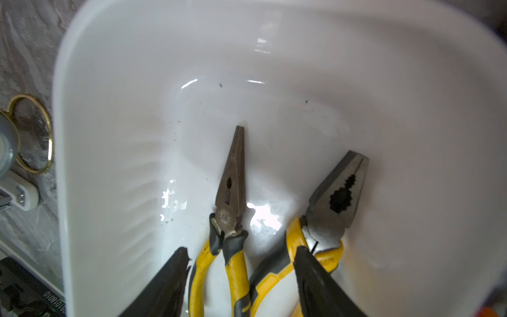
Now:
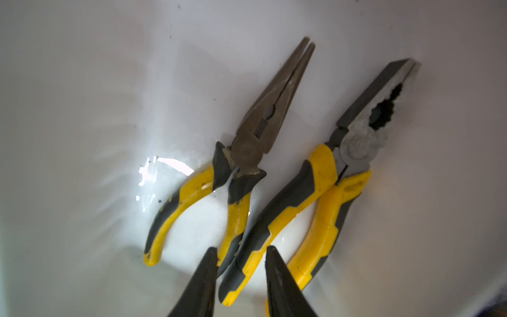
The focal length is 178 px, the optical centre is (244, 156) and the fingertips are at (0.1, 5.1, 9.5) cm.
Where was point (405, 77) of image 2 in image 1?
[356, 170]
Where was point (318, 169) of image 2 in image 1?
[291, 244]
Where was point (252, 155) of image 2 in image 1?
[228, 219]
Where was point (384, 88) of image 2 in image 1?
[338, 179]
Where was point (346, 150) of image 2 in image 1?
[313, 228]
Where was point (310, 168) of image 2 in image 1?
[285, 242]
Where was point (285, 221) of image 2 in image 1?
[269, 285]
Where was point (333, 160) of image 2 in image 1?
[303, 237]
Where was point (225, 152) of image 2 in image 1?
[212, 220]
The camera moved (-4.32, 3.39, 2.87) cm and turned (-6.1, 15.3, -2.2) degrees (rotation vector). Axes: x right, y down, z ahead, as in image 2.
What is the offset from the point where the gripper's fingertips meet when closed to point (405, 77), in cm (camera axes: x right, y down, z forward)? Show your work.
In image 1: (356, 170)
Lens distortion: small
Corrected for the turn = (356, 170) rotated by (6.1, -15.3, 2.2) degrees = (298, 153)
Shift in x = 298 - 405 = -107 px
Pixels from centre = 298 - 244 = 54 px
Depth = (focal length · move right - pixels from centre · move ahead) / shift = (178 · (-4.32) - 54 · 2.87) / (-107) = (-768.96 - 154.98) / (-107) = -923.94 / (-107) = 8.6 cm
Right of the camera ≈ 7.9 cm
Down from the camera ≈ -3.6 cm
From the fingertips = (right, down, depth) - fingertips = (7.9, -3.6, 8.6) - (0.1, 5.1, 9.5) = (7.8, -8.7, -0.9) cm
Between the fingers? no
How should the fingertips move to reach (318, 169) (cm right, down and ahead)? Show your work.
In image 1: (291, 244)
Lens distortion: small
Corrected for the turn = (291, 244) rotated by (6.1, -15.3, 2.2) degrees = (239, 220)
Shift in x = 239 - 318 = -79 px
Pixels from centre = 239 - 244 = -5 px
Depth = (focal length · move right - pixels from centre · move ahead) / shift = (178 · (-4.32) - (-5) · 2.87) / (-79) = (-768.96 - (-14.35)) / (-79) = -754.61 / (-79) = 9.6 cm
Right of the camera = (x - centre x) · depth / focal length = (318 - 244) · 9.6 / 178 = 4.0 cm
Down from the camera = (y - centre y) · depth / focal length = (169 - 156) · 9.6 / 178 = 0.7 cm
From the fingertips = (right, down, depth) - fingertips = (4.0, 0.7, 9.6) - (0.1, 5.1, 9.5) = (3.9, -4.4, 0.1) cm
Between the fingers? no
